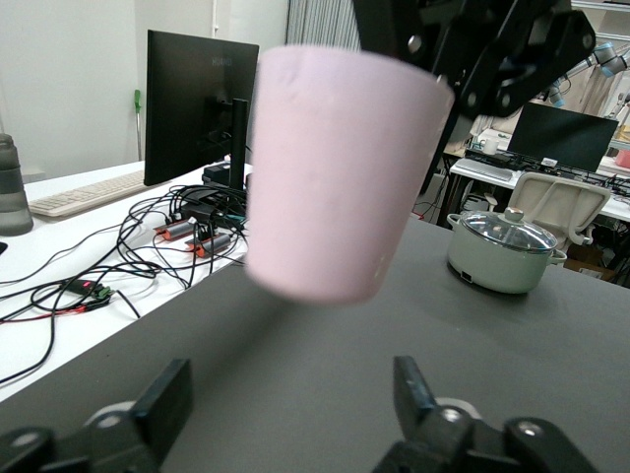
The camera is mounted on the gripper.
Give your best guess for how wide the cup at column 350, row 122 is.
about 2.4 inches
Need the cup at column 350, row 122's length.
about 3.4 inches
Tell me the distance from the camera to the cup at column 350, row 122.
about 4.7 inches
